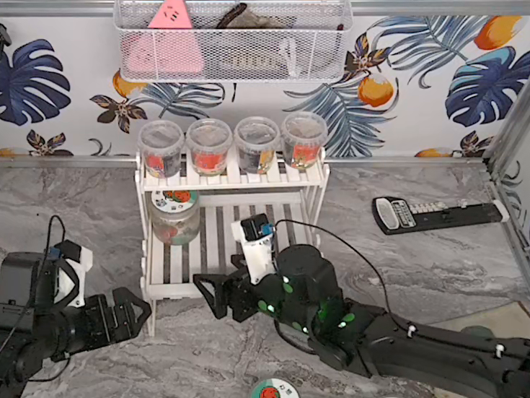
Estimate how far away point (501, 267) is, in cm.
106.8
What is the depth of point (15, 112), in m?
1.18
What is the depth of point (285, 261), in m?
0.67
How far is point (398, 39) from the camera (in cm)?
104.1
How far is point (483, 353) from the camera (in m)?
0.53
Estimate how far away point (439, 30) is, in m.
1.02
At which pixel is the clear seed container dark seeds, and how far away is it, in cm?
(258, 138), 80.1 cm
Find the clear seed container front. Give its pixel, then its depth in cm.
(209, 141), 79.5 cm
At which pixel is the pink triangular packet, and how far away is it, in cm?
(169, 45), 96.2 cm
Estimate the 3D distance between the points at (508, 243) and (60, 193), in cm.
95.9
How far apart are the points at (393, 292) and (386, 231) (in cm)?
14.3
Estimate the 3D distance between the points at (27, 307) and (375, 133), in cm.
91.0
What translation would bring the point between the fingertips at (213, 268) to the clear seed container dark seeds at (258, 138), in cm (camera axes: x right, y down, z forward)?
6.8, -19.7, -4.1
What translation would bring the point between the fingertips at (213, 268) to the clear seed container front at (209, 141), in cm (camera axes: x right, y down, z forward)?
-0.5, -19.0, -4.6
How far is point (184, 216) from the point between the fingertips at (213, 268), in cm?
10.1
